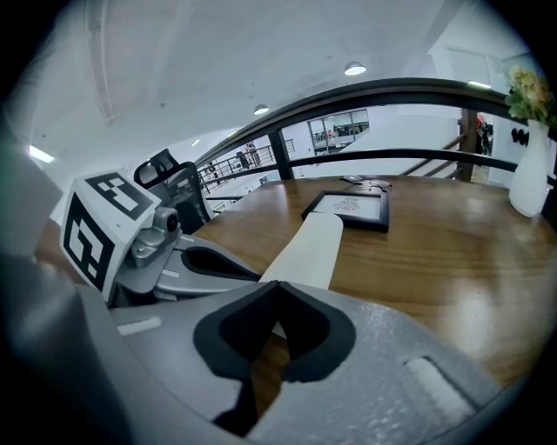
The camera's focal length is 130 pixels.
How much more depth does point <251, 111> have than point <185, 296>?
394.6 centimetres
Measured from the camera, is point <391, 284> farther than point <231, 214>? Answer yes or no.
no
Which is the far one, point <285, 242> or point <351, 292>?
point <285, 242>
